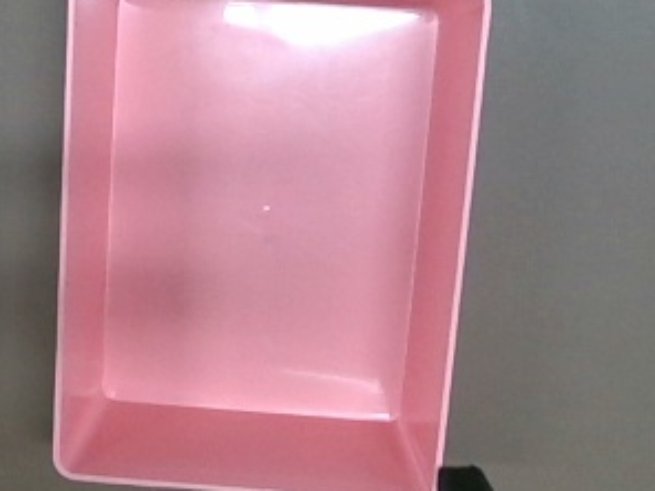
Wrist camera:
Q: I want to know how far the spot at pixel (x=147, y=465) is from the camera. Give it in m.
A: I'd say 0.563 meters.
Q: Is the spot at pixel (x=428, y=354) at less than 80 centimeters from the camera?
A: yes
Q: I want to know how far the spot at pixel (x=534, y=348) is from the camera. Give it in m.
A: The camera is 0.645 meters from the spot at pixel (x=534, y=348).
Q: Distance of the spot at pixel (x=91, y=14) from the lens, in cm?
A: 52.2 centimeters, roughly.
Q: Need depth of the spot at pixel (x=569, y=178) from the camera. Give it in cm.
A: Approximately 61.8 centimeters.
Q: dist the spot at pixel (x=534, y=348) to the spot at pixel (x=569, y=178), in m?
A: Roughly 0.126 meters in a straight line.
